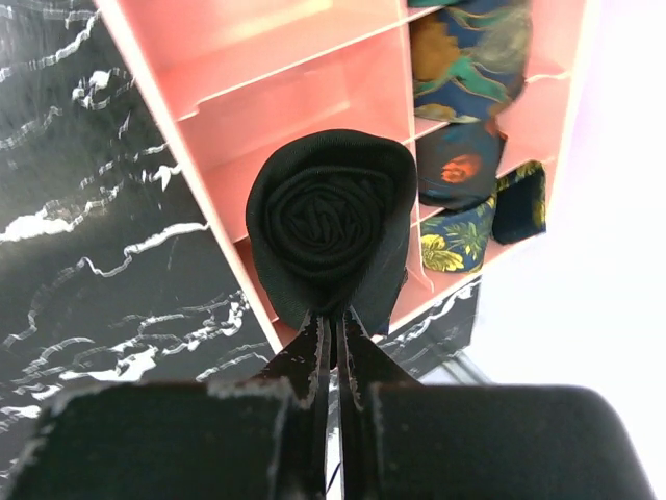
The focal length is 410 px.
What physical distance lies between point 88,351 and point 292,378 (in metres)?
0.245

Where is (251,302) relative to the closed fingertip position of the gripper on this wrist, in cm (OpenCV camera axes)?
(-4.1, 0.5, 5.5)

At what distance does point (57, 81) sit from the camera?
0.186m

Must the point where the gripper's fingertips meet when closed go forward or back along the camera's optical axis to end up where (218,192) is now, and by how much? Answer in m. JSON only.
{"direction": "forward", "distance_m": 0.079}

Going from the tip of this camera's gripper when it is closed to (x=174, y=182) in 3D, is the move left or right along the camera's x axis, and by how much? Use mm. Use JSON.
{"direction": "left", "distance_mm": 93}

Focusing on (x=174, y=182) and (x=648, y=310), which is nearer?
(x=174, y=182)

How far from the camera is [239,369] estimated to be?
34.5 cm

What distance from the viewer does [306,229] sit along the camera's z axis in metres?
0.136

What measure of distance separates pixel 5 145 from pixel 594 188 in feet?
1.191

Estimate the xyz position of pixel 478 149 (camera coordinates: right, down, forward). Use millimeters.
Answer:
(83, -62, 238)

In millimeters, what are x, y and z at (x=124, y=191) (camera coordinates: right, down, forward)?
(-118, -35, 224)

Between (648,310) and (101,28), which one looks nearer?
(101,28)

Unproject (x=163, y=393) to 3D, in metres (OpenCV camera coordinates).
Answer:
(-0.014, 0.012, 0.034)

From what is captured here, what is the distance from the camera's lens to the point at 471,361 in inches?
22.38

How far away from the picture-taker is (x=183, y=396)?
0.110ft

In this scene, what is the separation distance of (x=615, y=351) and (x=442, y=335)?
0.196m

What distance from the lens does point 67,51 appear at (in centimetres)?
18.2

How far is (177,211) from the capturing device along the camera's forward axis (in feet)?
0.808

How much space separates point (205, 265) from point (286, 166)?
16.2 centimetres

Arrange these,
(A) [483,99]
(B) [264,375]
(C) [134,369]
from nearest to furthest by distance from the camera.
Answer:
(B) [264,375] < (A) [483,99] < (C) [134,369]

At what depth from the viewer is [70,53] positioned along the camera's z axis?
0.183 meters

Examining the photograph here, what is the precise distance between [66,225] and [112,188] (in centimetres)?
3.2

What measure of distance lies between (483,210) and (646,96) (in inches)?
4.57

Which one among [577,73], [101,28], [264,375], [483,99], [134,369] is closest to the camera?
[264,375]

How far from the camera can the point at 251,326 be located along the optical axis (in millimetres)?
327

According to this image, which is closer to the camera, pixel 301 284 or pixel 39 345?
pixel 301 284

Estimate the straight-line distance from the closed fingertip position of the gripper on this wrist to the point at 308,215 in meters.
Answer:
0.036
